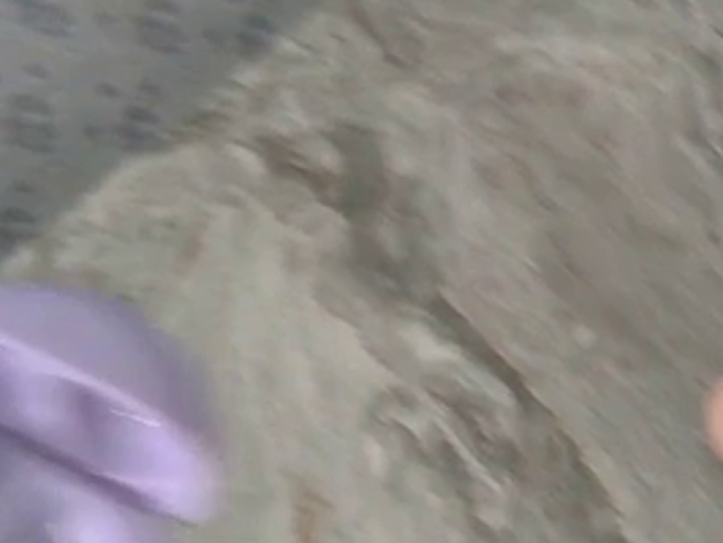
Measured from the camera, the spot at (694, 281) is 0.504 meters away.
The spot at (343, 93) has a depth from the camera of 0.697 meters.
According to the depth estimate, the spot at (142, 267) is 0.670 meters from the camera.
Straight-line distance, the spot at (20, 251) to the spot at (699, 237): 0.448 meters.
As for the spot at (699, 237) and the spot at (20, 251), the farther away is the spot at (20, 251).
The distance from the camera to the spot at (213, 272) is 0.641 meters.
